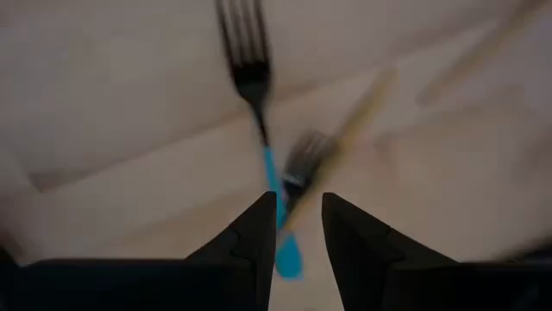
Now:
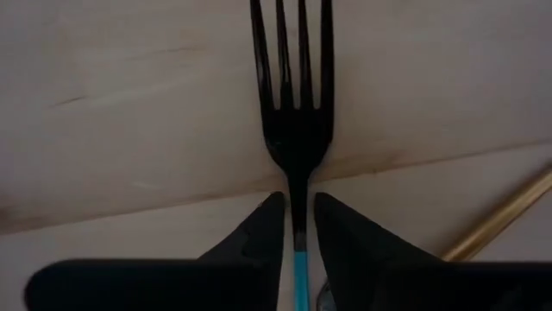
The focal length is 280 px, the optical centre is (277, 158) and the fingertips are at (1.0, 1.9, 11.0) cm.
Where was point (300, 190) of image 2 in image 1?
[258, 109]
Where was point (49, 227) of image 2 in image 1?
[84, 179]
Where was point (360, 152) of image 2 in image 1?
[289, 82]
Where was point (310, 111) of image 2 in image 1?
[258, 65]
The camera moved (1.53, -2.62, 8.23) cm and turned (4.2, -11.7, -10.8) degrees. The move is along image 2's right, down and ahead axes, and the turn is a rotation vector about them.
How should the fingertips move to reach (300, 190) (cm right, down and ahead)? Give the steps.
Match in image 1: (258, 109)
Lens distortion: small
With the camera's turn undone = (258, 109) rotated by (-4.2, 11.7, 10.8) degrees = (323, 132)
Disparity in y = 132 - 190 = -58 px
Pixels from centre = 132 - 158 = -26 px
Depth = (focal length * move down - pixels from centre * move ahead) / disparity = (280 * (-2.62) - (-26) * 8.23) / (-58) = (-733.6 - (-213.98)) / (-58) = -519.62 / (-58) = 9.0 cm
Right of the camera = (x - centre x) * depth / focal length = (300 - 277) * 9.0 / 280 = 0.7 cm
Down from the camera = (y - centre y) * depth / focal length = (190 - 158) * 9.0 / 280 = 1.0 cm
From the fingertips = (right, down, depth) - fingertips = (0.7, 1.0, 9.0) - (1.0, 1.9, 11.0) = (-0.3, -0.9, -2.0) cm
Is that point where the fingertips would close? maybe
